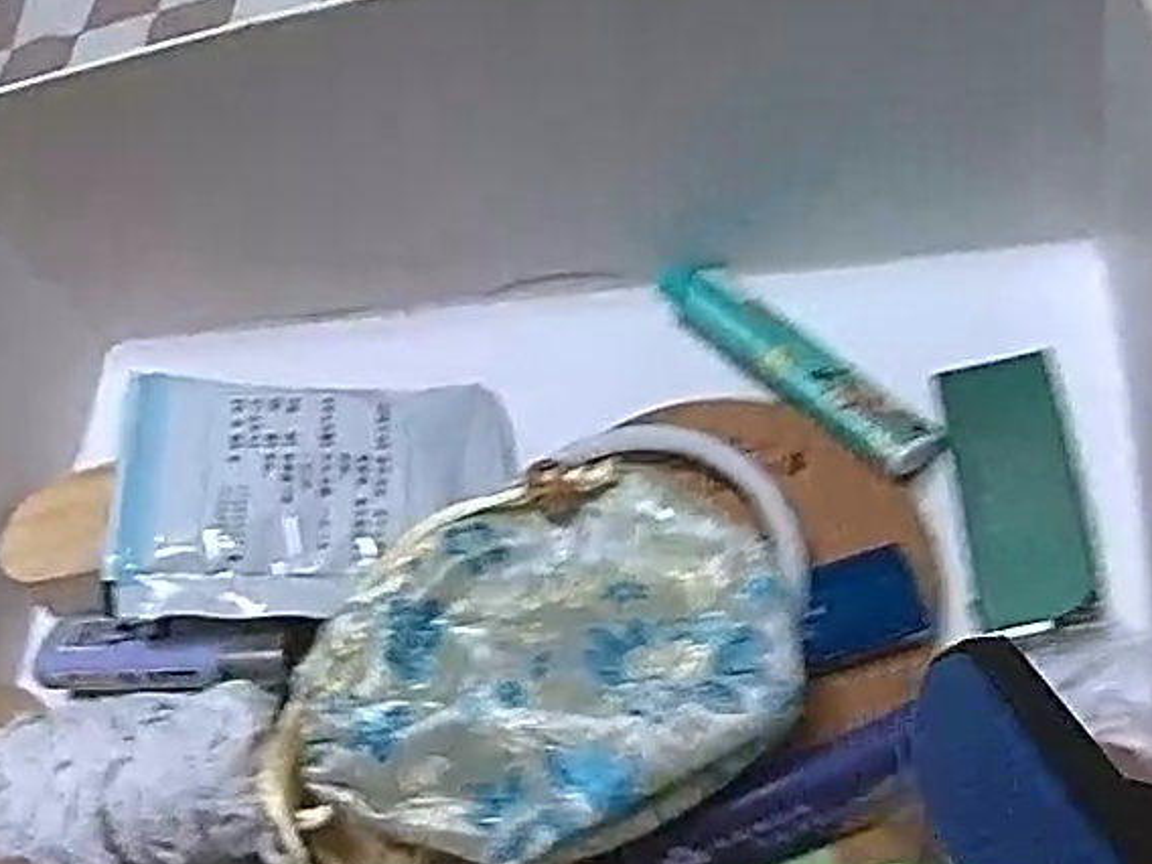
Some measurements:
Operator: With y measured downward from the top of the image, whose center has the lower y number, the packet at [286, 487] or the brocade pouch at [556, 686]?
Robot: The packet
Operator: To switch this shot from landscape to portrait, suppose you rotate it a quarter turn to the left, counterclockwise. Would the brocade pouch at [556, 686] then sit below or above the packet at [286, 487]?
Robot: Above
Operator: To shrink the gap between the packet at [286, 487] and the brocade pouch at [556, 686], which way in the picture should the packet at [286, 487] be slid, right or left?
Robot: Right
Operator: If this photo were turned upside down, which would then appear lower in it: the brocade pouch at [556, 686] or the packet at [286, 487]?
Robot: The packet
